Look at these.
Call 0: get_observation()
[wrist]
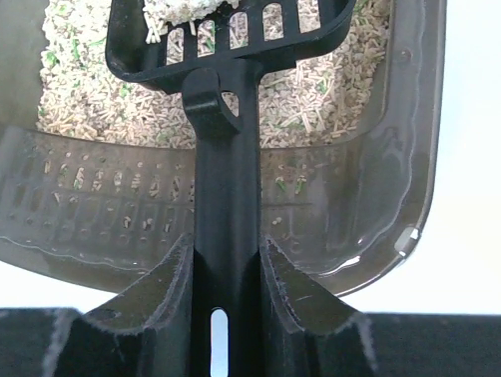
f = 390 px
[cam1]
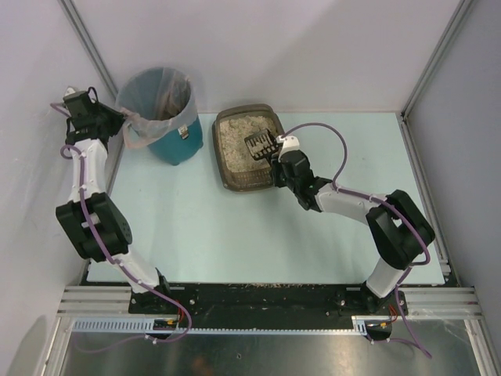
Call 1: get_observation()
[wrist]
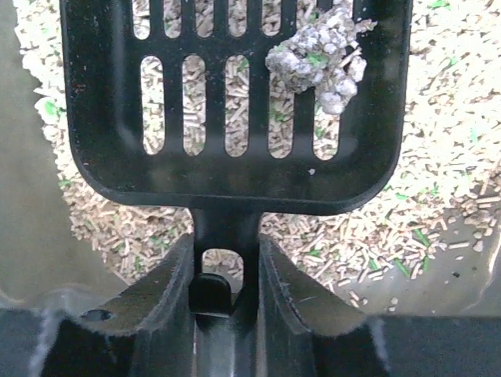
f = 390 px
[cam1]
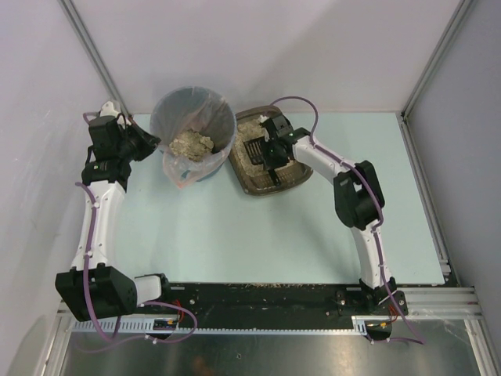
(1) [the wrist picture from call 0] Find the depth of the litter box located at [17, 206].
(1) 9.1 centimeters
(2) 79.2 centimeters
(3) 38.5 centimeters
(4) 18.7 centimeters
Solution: (4) 18.7 centimeters
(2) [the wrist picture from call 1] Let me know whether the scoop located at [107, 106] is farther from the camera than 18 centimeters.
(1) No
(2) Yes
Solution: (1) No
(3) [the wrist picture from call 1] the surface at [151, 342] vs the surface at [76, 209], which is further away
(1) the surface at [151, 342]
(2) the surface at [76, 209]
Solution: (2) the surface at [76, 209]
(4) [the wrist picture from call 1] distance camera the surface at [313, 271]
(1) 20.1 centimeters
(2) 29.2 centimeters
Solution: (1) 20.1 centimeters
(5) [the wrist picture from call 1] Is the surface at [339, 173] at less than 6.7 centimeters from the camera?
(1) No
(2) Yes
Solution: (1) No
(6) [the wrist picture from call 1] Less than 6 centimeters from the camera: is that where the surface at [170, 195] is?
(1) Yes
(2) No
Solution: (2) No
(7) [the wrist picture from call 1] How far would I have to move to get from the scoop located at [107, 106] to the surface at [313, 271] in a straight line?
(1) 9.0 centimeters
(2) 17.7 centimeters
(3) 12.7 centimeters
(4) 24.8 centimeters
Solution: (3) 12.7 centimeters
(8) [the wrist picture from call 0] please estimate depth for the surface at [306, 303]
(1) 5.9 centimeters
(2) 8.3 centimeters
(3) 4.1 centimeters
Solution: (2) 8.3 centimeters
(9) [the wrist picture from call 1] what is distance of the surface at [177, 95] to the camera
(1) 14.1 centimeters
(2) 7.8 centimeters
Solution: (1) 14.1 centimeters
